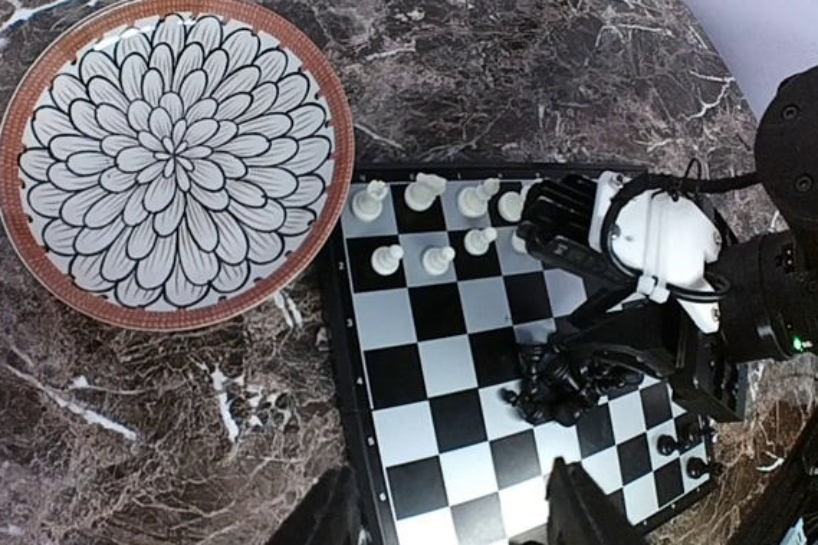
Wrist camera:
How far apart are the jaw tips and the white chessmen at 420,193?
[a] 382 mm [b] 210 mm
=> [b] 210 mm
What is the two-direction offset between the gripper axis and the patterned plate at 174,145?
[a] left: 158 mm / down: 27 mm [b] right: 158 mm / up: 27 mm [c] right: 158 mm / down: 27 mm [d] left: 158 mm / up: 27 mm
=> [d] left: 158 mm / up: 27 mm
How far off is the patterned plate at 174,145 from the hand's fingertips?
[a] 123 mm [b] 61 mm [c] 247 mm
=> [c] 247 mm
